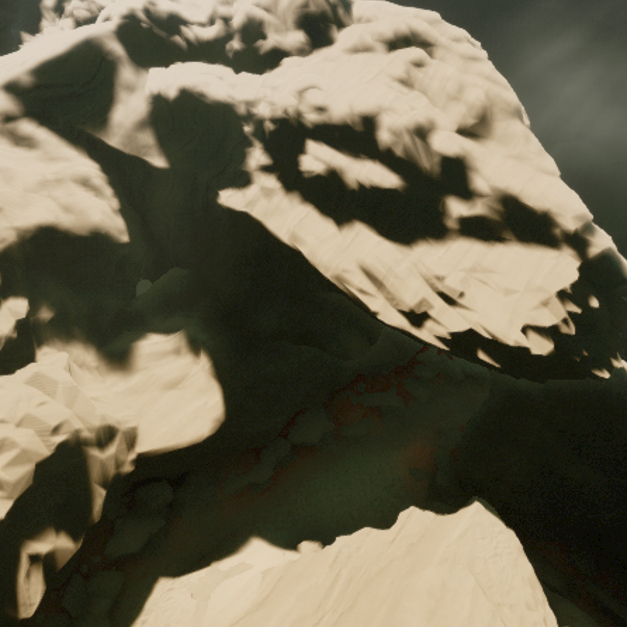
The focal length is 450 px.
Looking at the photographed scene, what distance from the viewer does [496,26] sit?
197ft

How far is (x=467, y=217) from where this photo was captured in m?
22.8

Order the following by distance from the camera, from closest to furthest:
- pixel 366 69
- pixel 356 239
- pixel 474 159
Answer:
1. pixel 356 239
2. pixel 474 159
3. pixel 366 69

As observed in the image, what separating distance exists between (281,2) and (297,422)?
28862 mm

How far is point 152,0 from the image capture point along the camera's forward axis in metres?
30.1

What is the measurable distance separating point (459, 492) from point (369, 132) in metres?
22.8

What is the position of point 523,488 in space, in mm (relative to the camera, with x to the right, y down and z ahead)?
(12617, 10510, 27750)

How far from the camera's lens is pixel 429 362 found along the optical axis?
153 ft

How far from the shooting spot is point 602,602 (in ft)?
81.3

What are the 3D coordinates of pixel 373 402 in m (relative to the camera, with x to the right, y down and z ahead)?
(4.73, 7.11, 36.35)

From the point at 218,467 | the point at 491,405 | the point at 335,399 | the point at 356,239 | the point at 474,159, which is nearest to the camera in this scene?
the point at 356,239

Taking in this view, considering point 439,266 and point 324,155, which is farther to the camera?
point 324,155

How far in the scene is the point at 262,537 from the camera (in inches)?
900

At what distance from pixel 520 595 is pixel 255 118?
26.0 meters

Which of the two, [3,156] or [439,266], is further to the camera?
[3,156]

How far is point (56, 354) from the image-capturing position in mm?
19893

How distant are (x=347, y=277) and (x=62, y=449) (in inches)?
542

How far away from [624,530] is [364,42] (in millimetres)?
32236

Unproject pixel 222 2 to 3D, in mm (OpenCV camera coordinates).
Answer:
(-6371, -21790, 30819)

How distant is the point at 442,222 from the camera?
74.7ft

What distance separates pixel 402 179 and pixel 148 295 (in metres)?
15.8

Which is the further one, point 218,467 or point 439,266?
point 218,467

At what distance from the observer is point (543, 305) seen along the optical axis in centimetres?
2005
